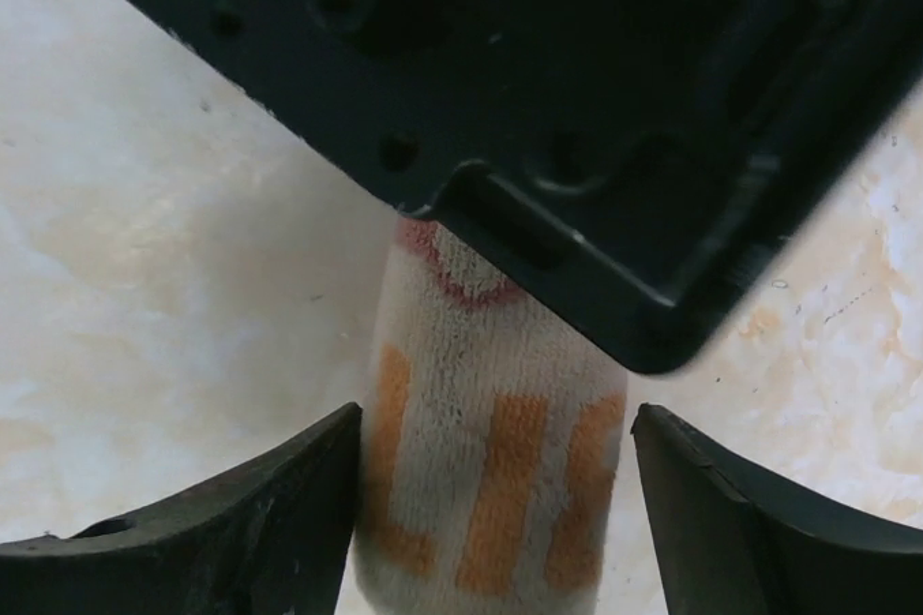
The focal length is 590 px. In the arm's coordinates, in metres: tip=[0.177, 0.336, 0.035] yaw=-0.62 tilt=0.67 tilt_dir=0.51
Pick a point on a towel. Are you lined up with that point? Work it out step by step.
Towel: pixel (494, 402)
Spot straight below the gripper: (505, 412)
Error right in the picture ≈ -0.012 m
Error up in the picture ≈ 0.017 m
Picture right, in the arm's axes = (cos(yaw), sin(yaw)) = (cos(-0.62), sin(-0.62)) = (0.814, -0.581)
Picture up, in the arm's axes = (-sin(yaw), cos(yaw)) = (0.581, 0.814)
Move = error right × picture right + error up × picture up = -0.012 × (0.814, -0.581) + 0.017 × (0.581, 0.814) = (0.000, 0.021) m
Target = tip + move = (0.177, 0.336) + (0.000, 0.021) = (0.177, 0.357) m
Length of the move = √(0.000² + 0.021²) = 0.021 m
Lined up (within 0.02 m)? 0.021 ≥ 0.02, so no
